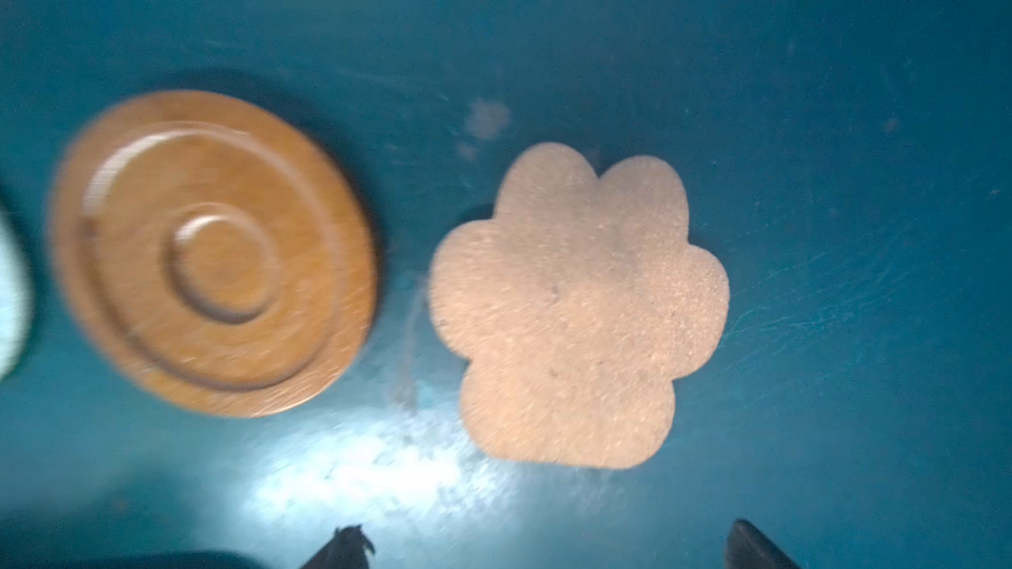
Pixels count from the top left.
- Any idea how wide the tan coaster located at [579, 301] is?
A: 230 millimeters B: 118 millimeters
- B
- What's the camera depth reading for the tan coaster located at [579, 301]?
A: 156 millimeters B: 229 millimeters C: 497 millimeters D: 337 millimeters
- A
